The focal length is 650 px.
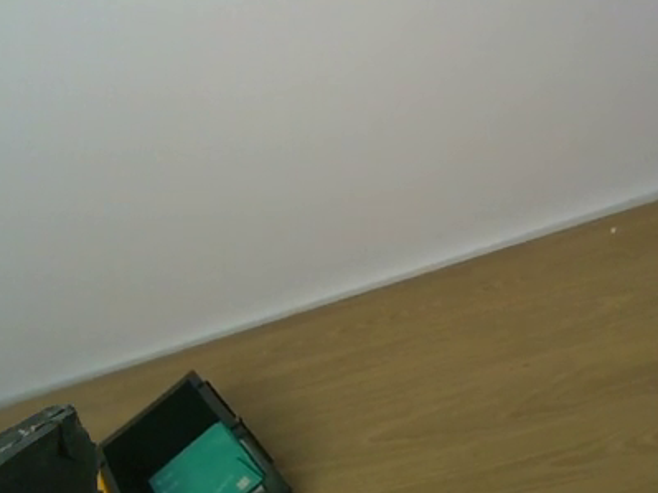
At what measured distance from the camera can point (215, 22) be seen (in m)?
0.65

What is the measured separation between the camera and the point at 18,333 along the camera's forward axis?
0.94 meters

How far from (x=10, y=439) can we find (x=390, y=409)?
0.56 metres

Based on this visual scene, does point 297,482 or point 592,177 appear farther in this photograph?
point 592,177

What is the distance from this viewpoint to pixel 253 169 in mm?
743

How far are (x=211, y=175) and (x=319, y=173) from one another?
0.12m

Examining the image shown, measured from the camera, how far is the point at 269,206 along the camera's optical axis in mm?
769

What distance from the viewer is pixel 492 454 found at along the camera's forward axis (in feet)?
1.73

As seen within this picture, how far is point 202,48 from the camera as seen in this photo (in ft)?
2.19

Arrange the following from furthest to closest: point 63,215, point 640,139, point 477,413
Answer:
1. point 63,215
2. point 640,139
3. point 477,413

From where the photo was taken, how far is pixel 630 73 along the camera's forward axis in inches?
24.72

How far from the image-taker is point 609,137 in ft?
2.20

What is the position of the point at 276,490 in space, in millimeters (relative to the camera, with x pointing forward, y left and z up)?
(559, 43, -205)

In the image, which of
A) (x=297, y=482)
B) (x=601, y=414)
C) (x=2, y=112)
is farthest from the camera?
(x=2, y=112)

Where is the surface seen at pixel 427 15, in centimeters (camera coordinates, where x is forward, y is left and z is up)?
(62.1, -9.8, 22.8)

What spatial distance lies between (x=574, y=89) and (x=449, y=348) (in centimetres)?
29.9

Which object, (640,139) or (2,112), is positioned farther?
(2,112)

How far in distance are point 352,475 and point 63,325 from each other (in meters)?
0.52

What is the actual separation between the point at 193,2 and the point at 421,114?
0.26 meters

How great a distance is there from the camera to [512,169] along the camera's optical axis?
2.316 feet

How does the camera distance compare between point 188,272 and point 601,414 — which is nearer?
point 601,414

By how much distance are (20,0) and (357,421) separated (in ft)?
1.75

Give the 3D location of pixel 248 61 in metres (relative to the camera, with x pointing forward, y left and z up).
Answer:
(0.670, 0.082, 0.191)
